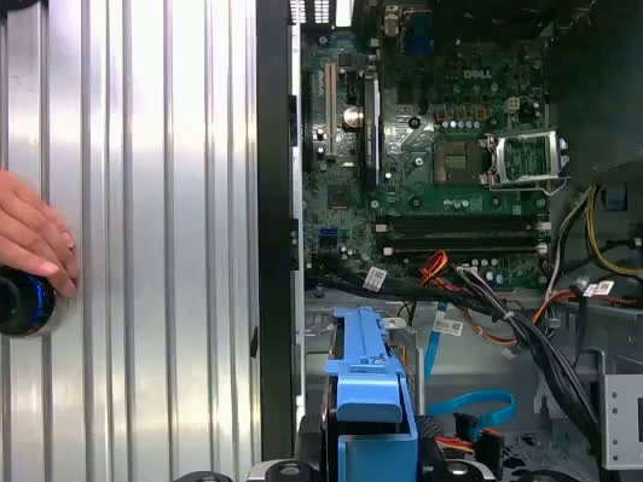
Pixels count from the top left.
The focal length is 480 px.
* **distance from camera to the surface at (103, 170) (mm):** 468
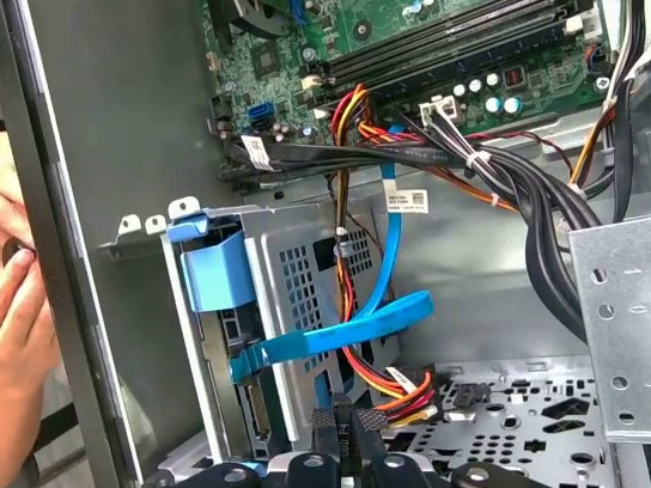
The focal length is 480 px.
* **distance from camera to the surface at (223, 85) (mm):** 346
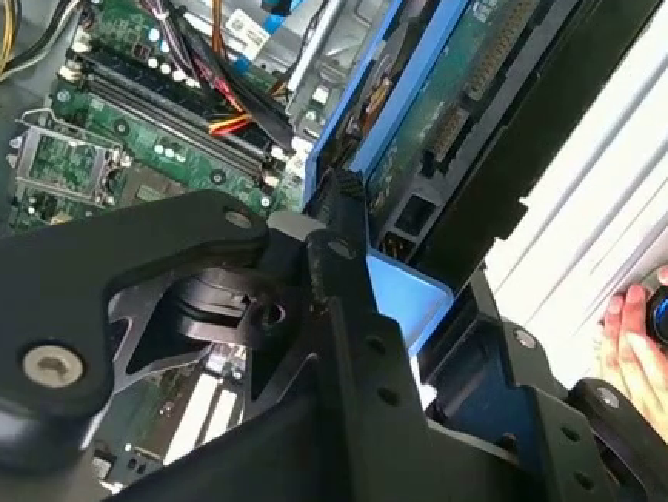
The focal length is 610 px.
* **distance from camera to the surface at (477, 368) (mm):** 124
